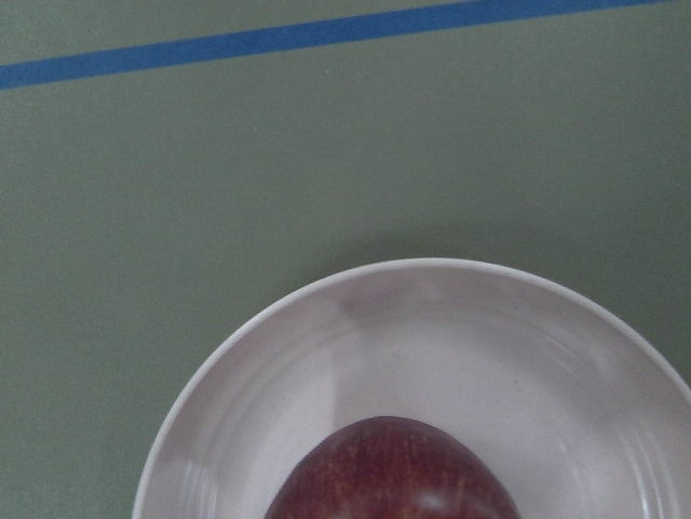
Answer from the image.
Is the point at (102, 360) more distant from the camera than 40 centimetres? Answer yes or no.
no
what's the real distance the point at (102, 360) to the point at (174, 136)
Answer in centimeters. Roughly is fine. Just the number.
9
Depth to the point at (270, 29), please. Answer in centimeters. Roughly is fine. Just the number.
20
